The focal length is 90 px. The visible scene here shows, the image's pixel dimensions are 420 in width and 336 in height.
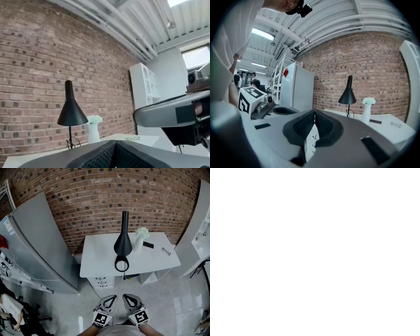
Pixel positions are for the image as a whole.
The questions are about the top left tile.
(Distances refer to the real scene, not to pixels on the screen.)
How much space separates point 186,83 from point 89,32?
261.9 centimetres

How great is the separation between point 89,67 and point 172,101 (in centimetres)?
120.9

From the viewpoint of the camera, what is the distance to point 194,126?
98 millimetres

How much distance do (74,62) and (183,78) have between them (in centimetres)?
269.4

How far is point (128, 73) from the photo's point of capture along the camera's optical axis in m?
1.954

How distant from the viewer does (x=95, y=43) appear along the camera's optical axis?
1476mm

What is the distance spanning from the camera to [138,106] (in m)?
1.598

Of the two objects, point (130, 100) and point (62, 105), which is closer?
point (62, 105)

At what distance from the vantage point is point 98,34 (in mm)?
1600

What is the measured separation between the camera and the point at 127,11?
1686 millimetres

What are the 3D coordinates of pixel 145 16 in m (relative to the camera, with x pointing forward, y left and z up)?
(1.792, -0.868, 1.551)

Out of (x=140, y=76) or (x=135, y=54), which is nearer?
(x=140, y=76)

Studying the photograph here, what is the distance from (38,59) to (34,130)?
2.080 feet

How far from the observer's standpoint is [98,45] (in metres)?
1.506

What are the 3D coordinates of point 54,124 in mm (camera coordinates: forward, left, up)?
(753, 471, -349)

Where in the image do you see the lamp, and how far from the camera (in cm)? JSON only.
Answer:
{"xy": [71, 112], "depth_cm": 38.8}

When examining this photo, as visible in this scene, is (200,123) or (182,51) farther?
(182,51)

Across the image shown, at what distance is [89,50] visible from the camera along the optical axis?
1337 mm
